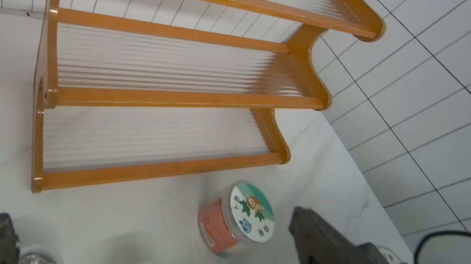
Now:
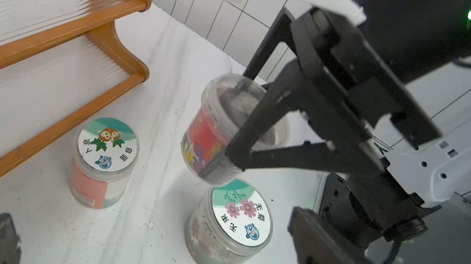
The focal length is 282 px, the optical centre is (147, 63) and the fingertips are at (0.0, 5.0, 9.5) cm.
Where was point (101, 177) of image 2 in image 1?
[237, 235]
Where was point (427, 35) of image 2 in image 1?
out of view
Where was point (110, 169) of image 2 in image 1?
[248, 235]
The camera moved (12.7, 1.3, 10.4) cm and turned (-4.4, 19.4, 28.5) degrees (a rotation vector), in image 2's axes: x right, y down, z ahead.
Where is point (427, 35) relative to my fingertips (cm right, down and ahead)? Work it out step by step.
Match in image 1: out of view, so can't triangulate
Depth by eye ≈ 14.1 cm
Right of the camera = (x - centre x) × depth / focal length = (427 - 147) × 14.1 / 282 = 14.0 cm
Down from the camera = (y - centre y) × depth / focal length = (35 - 63) × 14.1 / 282 = -1.4 cm
From the fingertips = (right, down, depth) - fingertips = (14.0, -1.4, 14.1) - (0.0, 5.0, 9.5) = (14.0, -6.4, 4.6) cm
Is that point where the fingertips would close? no
